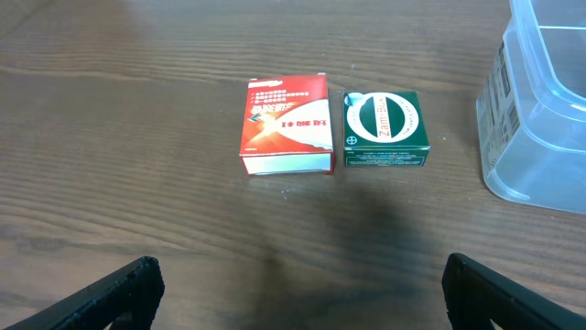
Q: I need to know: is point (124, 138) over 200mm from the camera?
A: Yes
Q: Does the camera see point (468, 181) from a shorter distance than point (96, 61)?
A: Yes
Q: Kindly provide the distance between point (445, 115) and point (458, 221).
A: Just about 103mm.
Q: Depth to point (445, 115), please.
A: Point (445, 115) sits about 264mm away.
